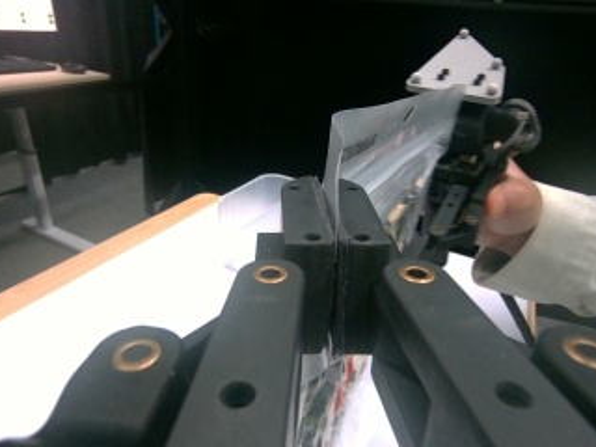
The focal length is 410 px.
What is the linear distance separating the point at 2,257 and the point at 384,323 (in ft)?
6.42

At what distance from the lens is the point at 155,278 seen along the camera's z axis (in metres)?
0.51

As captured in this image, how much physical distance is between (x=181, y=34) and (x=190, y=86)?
0.532ft

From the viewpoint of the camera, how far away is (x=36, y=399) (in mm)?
344

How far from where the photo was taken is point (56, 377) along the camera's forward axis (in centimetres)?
36.6

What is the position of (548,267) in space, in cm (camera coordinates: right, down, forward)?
(20.6, 3.6, 33.4)

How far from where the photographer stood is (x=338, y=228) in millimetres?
94

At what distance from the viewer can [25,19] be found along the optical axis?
1484mm

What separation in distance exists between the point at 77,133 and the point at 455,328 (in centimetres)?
267.6

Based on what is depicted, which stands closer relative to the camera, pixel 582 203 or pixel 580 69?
pixel 582 203

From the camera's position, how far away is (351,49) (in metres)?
1.10

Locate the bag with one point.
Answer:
(382,159)

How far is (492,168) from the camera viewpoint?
0.858 feet

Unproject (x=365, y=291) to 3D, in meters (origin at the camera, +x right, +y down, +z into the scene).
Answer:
(0.014, 0.015, 0.087)

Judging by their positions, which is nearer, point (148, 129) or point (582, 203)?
point (582, 203)

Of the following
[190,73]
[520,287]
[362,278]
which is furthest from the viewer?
[190,73]

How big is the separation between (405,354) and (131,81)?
1487 mm

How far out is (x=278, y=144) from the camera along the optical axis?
4.285 ft
